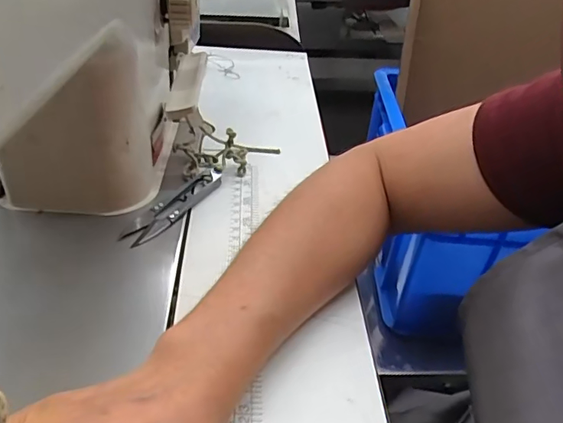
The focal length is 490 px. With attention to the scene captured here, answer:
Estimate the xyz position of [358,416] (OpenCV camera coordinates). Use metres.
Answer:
(0.040, 0.108, 0.267)

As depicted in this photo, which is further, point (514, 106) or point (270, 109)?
point (270, 109)

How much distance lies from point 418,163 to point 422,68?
0.52 m

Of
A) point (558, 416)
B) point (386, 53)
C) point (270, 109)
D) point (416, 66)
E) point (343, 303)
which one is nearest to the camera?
point (558, 416)

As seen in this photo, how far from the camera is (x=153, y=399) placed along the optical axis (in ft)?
0.71

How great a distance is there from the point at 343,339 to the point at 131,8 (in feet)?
0.92

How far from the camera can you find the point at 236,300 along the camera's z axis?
0.26m

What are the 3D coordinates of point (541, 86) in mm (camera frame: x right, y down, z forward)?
(144, -70, 283)

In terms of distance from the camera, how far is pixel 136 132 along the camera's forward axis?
353mm

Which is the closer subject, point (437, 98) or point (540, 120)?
point (540, 120)

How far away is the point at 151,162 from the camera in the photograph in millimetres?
388

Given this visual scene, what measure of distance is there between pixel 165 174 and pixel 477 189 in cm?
24.4

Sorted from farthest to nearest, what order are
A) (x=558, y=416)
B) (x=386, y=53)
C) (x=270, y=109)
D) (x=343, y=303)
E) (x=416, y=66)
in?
(x=386, y=53), (x=416, y=66), (x=270, y=109), (x=343, y=303), (x=558, y=416)

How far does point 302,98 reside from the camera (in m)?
0.56

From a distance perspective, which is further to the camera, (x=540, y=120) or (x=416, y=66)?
(x=416, y=66)

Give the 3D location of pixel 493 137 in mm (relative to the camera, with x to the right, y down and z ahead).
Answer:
(121, -43, 291)

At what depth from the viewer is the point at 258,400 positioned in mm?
267

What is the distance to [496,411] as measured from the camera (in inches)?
8.70

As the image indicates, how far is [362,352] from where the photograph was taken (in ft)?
0.98

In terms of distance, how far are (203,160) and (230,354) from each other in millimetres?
225

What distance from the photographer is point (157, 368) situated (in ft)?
0.77

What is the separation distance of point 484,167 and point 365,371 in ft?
0.45

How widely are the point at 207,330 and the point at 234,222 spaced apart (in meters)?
0.14
